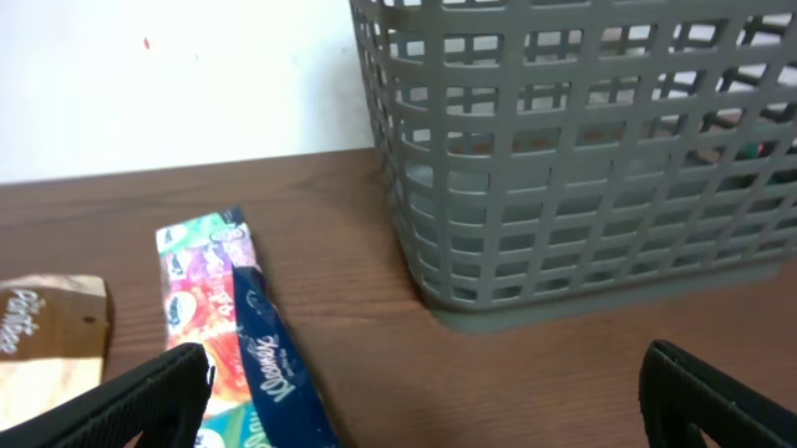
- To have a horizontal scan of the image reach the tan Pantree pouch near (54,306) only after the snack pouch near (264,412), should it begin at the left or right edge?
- Right.
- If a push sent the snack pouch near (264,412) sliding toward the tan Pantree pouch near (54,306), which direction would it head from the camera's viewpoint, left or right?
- Left.
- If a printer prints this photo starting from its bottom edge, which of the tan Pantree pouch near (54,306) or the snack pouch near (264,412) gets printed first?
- The snack pouch.
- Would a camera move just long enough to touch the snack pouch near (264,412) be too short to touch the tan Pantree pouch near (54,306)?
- Yes.
